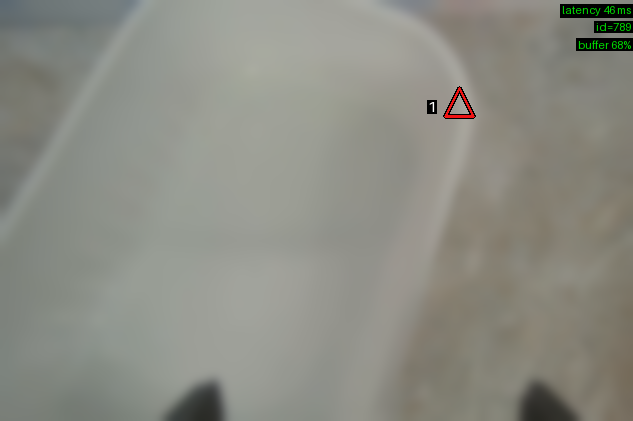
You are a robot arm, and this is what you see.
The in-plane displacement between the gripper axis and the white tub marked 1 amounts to 1.5 inches to the right and 1.8 inches up.
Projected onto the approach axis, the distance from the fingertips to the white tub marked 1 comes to 3.7 inches.
